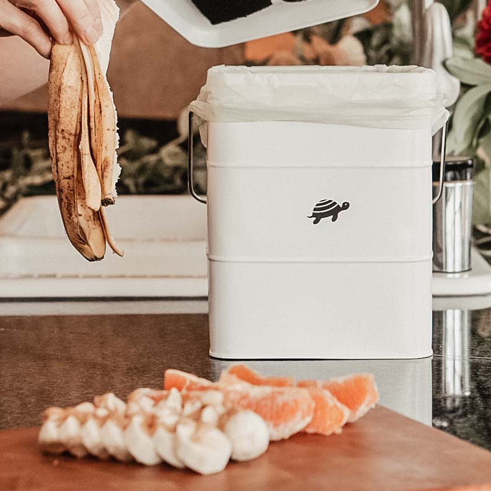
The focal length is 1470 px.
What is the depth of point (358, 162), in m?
1.117
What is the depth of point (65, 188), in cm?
111.1
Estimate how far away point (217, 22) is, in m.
1.350
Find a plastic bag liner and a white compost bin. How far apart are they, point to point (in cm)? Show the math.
Plastic bag liner: pixel (324, 96), depth ≈ 110.2 cm
White compost bin: pixel (319, 210), depth ≈ 112.0 cm
Gap in the image plane ≈ 8.5 cm
Depth gap = 112.0 − 110.2 = 1.8 cm
Total distance = √(gap in the image plane² + depth gap²) = √(8.5² + 1.8²) = 8.7 cm
